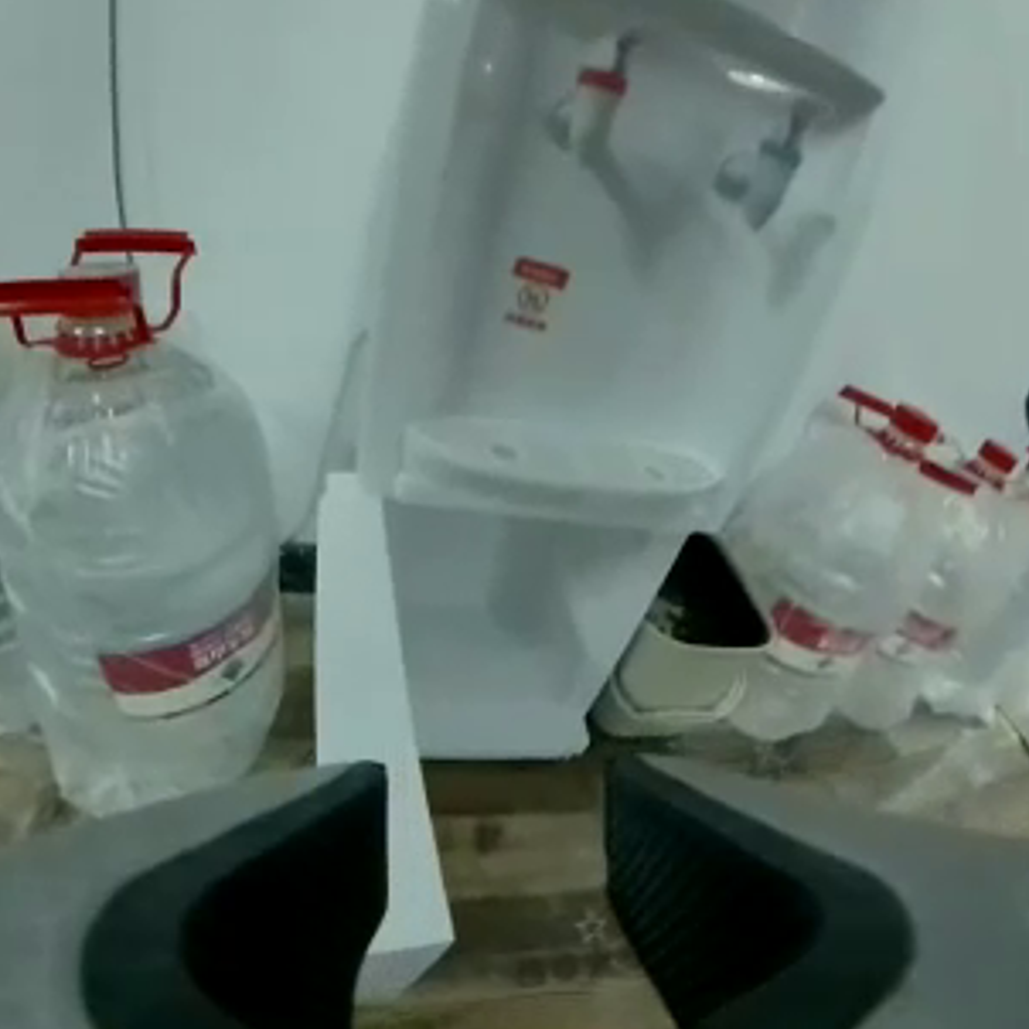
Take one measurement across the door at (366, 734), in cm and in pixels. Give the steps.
Physical size ≈ 4.5 cm
Edges: (314, 743), (415, 726)
Size in the image = √((415 − 314)² + (743 − 726)²) = 102 px
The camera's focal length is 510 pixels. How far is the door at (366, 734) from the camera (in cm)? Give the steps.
Distance = focal length × physical size ÷ size in the image = 510 × 4.5 ÷ 102 = 22.5 cm
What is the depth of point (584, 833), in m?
0.566
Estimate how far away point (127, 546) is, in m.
0.321
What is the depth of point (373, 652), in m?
0.248
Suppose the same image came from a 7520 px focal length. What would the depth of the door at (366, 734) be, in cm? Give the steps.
Distance = focal length × physical size ÷ size in the image = 7520 × 4.5 ÷ 102 = 331.8 cm
